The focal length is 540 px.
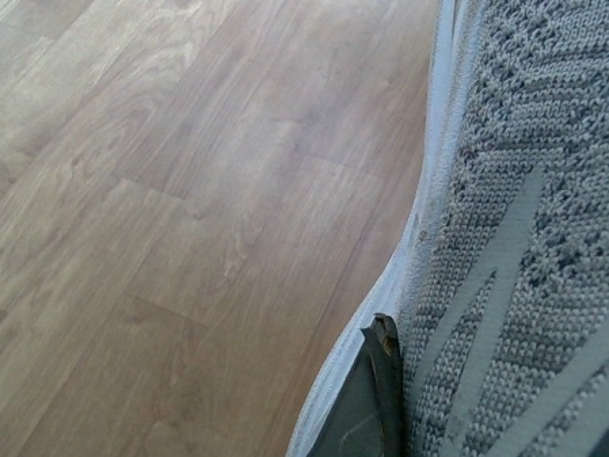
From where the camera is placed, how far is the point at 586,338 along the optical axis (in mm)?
63

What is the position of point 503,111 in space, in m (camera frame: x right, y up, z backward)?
(0.035, 0.020, -0.091)

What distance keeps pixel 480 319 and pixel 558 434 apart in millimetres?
19

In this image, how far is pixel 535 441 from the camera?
0.203 feet

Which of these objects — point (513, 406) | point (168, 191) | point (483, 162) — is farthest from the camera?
point (168, 191)

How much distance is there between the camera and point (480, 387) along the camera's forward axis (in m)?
0.070

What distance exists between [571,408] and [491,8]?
0.080 m

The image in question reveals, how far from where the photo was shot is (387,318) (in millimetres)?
95

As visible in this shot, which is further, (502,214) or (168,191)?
(168,191)

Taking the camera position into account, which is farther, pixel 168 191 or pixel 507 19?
pixel 168 191

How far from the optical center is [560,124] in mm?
80

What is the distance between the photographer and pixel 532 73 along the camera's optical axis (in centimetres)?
8.9

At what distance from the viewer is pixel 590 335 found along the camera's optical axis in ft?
0.204

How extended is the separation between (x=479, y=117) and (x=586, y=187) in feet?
0.097

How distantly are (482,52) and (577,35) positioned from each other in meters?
0.021

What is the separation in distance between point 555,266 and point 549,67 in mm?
37

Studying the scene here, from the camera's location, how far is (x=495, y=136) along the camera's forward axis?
0.294 ft

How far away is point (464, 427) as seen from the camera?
0.227ft

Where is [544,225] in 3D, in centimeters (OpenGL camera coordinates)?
(3.4, 0.0, -7.4)

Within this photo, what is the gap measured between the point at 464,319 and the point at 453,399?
0.038 ft

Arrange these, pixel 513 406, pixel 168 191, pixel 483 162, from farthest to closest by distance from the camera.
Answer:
1. pixel 168 191
2. pixel 483 162
3. pixel 513 406

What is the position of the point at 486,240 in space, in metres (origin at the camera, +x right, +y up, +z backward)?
(0.028, -0.002, -0.082)
